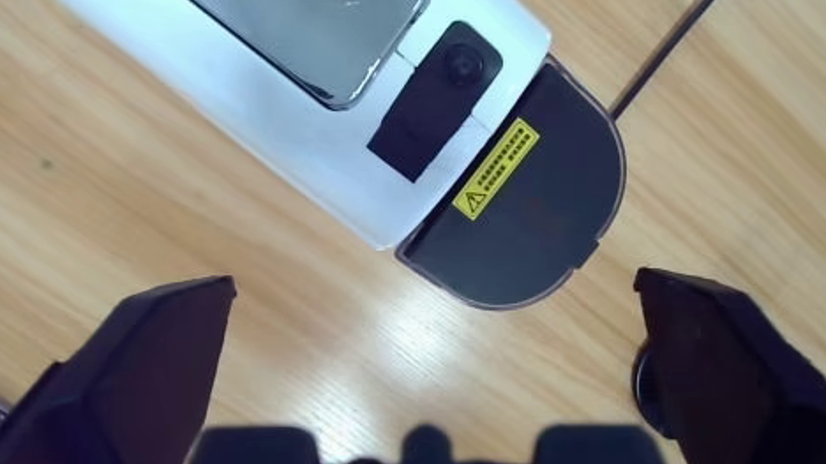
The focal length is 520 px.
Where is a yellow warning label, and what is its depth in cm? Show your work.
Pixel: (518, 142)
Edge pixels: (462, 213), (530, 125)
Apparent span = sqrt((530 - 462)**2 + (213 - 125)**2) = 111 px
Actual span ~ 4.6 cm
Distance = focal length * actual span / apparent span = 520 * 4.6 / 111 = 21.5 cm
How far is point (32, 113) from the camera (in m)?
0.347
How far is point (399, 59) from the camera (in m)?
0.158
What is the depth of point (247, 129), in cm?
18.4
